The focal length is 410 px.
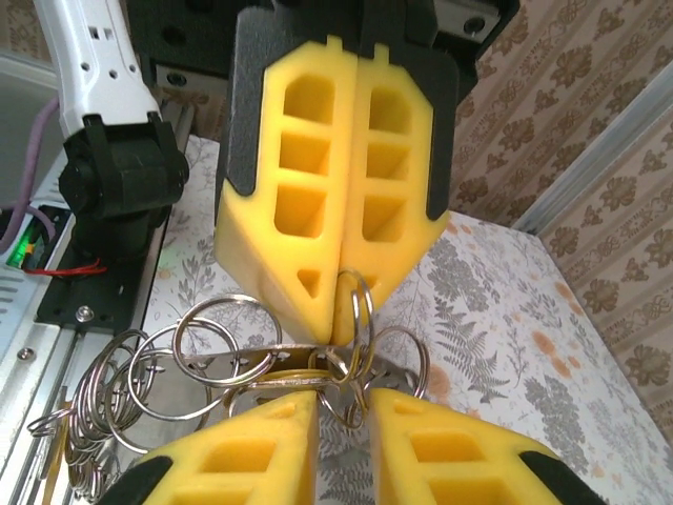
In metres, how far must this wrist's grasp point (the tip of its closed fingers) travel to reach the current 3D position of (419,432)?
0.027

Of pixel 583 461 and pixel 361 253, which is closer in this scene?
pixel 361 253

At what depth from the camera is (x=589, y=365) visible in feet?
2.052

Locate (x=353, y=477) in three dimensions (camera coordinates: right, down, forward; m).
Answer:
(0.013, 0.200, 0.363)

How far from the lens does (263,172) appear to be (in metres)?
0.081

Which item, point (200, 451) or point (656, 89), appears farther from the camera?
point (656, 89)

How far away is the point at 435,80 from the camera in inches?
3.78

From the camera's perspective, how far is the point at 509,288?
68.0 cm

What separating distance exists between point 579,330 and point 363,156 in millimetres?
729

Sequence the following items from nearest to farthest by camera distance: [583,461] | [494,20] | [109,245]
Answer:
[494,20] → [109,245] → [583,461]

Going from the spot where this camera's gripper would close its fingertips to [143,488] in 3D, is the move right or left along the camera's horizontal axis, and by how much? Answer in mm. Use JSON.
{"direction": "left", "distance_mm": 28}

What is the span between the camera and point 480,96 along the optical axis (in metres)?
0.692

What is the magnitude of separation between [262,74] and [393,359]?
430mm

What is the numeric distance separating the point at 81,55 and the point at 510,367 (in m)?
0.573

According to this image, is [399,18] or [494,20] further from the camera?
[494,20]

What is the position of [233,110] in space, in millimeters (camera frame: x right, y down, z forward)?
(-21, -28, 80)

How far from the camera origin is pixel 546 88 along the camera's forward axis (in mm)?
694

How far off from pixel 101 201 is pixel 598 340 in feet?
2.456

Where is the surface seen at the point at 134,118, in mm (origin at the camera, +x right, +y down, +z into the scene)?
(-163, -106, 323)

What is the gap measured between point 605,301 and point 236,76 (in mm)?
847

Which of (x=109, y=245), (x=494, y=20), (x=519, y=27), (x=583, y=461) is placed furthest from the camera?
(x=519, y=27)

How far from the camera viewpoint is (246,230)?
0.265 ft

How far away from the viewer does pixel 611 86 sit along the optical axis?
0.704 meters

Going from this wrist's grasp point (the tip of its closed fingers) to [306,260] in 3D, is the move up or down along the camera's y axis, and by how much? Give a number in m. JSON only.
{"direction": "up", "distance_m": 0.034}

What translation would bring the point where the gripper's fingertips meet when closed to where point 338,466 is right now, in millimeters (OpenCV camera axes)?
(-3, 155, 270)

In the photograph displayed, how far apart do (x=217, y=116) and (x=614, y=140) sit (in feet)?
2.365

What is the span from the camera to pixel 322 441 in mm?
373
